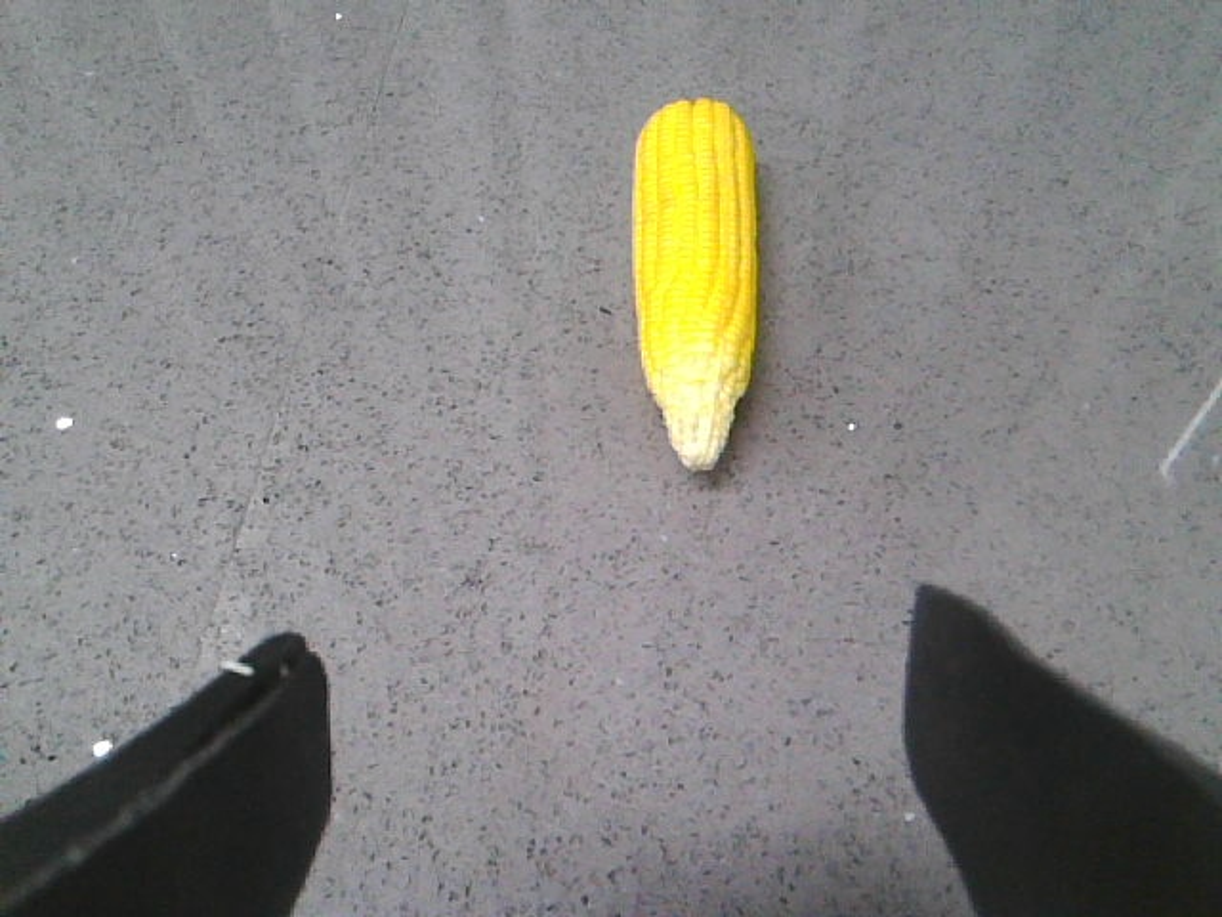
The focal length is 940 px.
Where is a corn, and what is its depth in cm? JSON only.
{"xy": [694, 195], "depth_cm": 36.7}
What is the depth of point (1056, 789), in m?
0.083
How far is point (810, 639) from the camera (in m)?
0.303
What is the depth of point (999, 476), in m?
0.341
